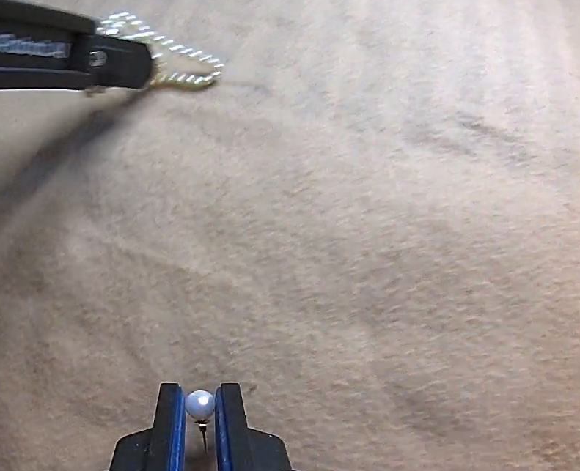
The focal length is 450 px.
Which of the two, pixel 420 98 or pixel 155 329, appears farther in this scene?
pixel 420 98

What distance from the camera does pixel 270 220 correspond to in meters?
0.148

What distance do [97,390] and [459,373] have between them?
113 mm

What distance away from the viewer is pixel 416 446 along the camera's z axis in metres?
0.118

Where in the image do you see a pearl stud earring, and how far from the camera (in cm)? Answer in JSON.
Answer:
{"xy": [199, 403], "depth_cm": 11.3}

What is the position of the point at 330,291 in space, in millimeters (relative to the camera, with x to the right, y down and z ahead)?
(12, 17, 137)

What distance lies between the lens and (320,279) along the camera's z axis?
13.9 centimetres

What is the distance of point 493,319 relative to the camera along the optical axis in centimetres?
13.2

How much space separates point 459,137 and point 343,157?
0.047 m

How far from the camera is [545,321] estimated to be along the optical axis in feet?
0.430

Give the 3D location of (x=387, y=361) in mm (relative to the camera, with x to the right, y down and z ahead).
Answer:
(30, 36, 128)

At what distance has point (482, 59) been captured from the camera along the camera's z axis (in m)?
0.177

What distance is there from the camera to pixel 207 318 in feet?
0.443

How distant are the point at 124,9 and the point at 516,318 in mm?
222

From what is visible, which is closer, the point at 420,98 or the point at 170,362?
the point at 170,362

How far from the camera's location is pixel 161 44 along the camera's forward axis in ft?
0.609

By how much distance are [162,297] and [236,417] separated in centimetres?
5.4

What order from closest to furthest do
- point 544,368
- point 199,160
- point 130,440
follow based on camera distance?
point 130,440 < point 544,368 < point 199,160
